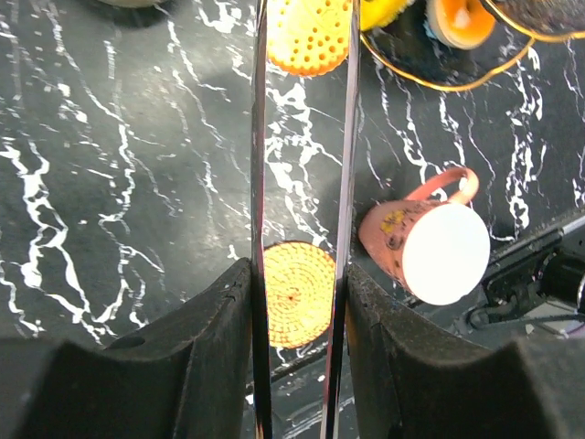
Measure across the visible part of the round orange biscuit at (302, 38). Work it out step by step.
Actual size ≈ 3.0 cm
Edges: (267, 38), (349, 38)
Apparent size = 349 - 267 = 82 px
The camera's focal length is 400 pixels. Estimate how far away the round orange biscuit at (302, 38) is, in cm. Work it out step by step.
Distance from the camera = focal length · actual size / apparent size = 400 · 3.0 / 82 = 14.6 cm
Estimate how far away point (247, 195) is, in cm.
35.4
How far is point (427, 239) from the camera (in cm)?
30.3
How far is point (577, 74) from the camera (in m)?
0.452
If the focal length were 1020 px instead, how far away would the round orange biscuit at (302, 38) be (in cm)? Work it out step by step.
Distance from the camera = focal length · actual size / apparent size = 1020 · 3.0 / 82 = 37.3 cm
